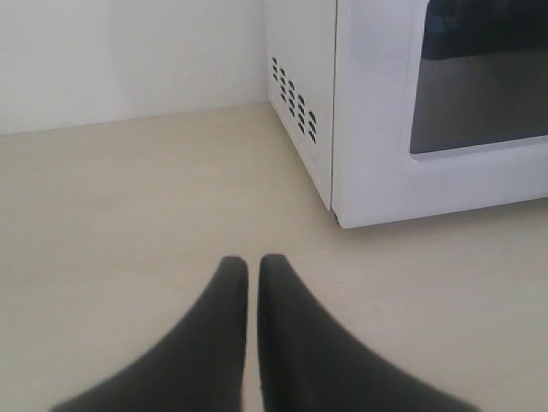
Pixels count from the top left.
Which is the far one, the spot at (34, 311) or the spot at (301, 327)?
A. the spot at (34, 311) B. the spot at (301, 327)
Answer: A
I want to know how far the spot at (301, 327) is from the spot at (47, 153).
A. 14.8 centimetres B. 57.1 centimetres C. 112.4 centimetres D. 29.0 centimetres
Answer: B
The spot at (156, 142) vs the spot at (476, 272), which is nearer the lens?
A. the spot at (156, 142) B. the spot at (476, 272)
Answer: B
Depth ordering question: the spot at (313, 224) in front of the spot at (111, 319) relative to the camera?
A. No B. Yes
Answer: A
I want to know how far the spot at (111, 319) is from the spot at (313, 224).
A. 18.8 centimetres B. 6.5 centimetres C. 11.0 centimetres
Answer: A
